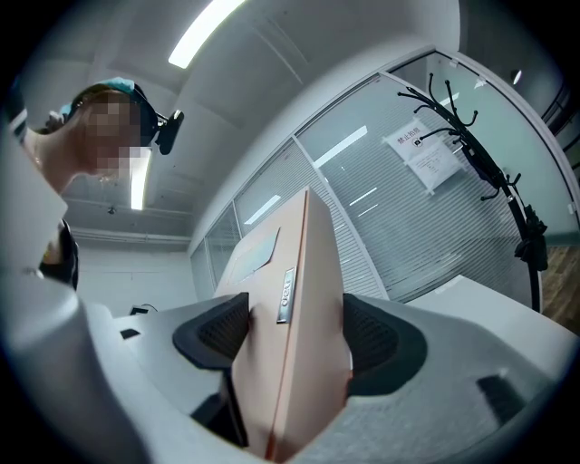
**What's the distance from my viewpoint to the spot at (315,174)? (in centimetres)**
Around 106.2 cm.

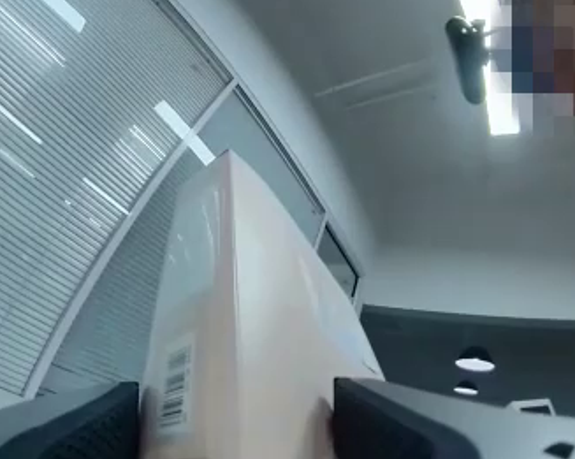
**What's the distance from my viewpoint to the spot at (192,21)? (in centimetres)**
Around 104.8 cm.

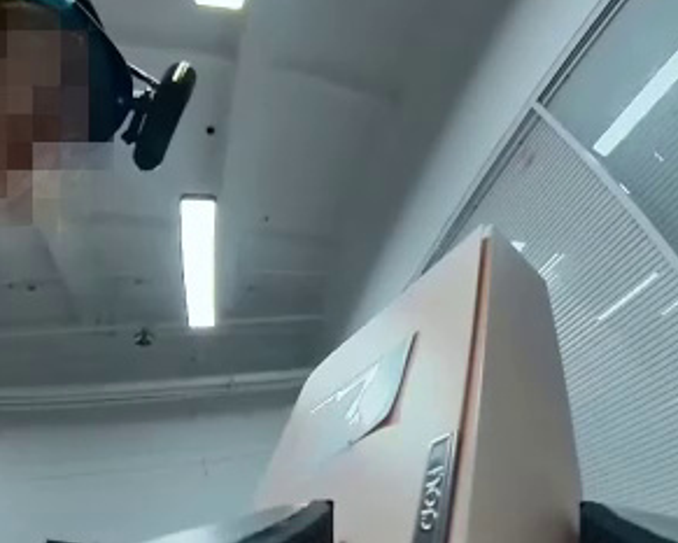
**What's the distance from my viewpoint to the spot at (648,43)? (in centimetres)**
Around 78.5 cm.

